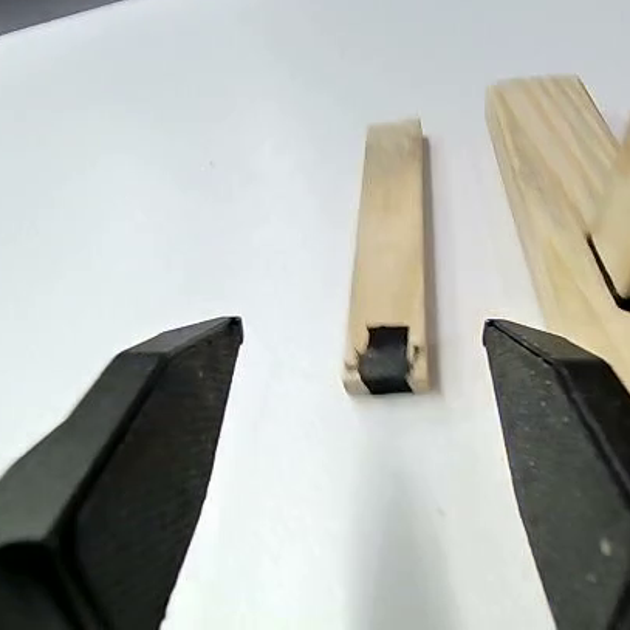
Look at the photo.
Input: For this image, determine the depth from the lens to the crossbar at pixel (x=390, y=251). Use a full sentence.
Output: Looking through the camera, the crossbar at pixel (x=390, y=251) is about 6.4 inches away.
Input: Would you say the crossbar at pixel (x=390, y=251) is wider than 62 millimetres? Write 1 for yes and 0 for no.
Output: 0
